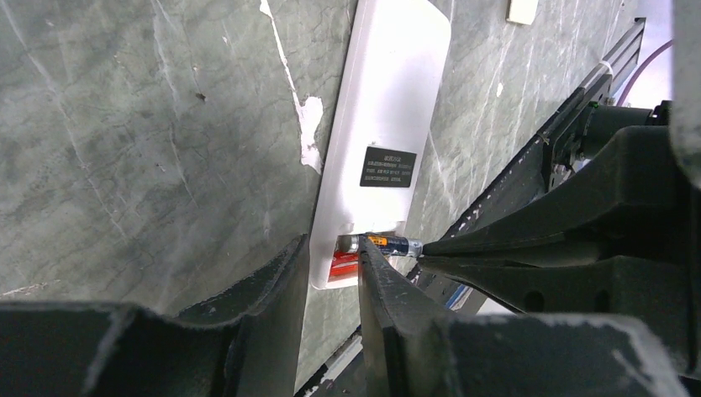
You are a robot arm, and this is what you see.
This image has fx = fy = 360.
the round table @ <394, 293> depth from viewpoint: not in frame
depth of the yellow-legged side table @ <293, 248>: can't see any yellow-legged side table
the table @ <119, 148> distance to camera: 10.2 cm
